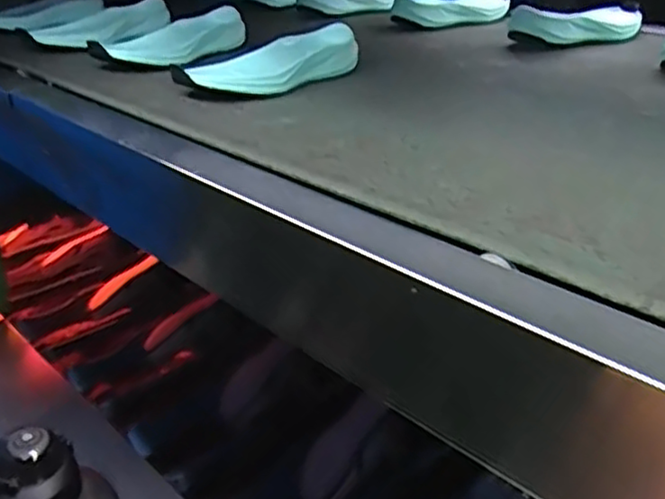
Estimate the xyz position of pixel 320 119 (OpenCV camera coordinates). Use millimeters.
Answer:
(-11, -117, 636)

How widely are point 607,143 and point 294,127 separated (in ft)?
0.850

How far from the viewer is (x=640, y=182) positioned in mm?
472

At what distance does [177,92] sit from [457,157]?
0.319 m

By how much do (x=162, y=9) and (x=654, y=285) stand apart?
86.8cm

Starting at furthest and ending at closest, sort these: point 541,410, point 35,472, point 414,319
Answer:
point 541,410 > point 414,319 > point 35,472

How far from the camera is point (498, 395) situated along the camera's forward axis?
2.282 ft

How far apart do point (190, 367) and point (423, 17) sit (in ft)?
2.052

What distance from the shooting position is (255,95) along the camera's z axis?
69.5cm

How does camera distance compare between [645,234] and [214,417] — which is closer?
[645,234]

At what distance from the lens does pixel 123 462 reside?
2.775ft

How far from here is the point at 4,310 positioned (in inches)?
50.60

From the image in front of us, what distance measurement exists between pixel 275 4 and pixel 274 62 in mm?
536

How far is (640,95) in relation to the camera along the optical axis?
0.676m

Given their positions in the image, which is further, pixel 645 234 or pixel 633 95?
pixel 633 95

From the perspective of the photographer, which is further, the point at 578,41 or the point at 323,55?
the point at 578,41

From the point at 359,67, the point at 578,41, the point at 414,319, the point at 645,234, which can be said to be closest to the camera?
the point at 645,234

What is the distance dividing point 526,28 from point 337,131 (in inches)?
16.41

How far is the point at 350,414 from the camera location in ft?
2.878

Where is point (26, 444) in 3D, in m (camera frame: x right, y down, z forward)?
(-0.235, 0.150, 0.546)

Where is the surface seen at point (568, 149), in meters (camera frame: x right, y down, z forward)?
(0.180, -0.076, 0.535)

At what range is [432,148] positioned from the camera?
0.552 m

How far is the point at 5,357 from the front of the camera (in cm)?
113.3
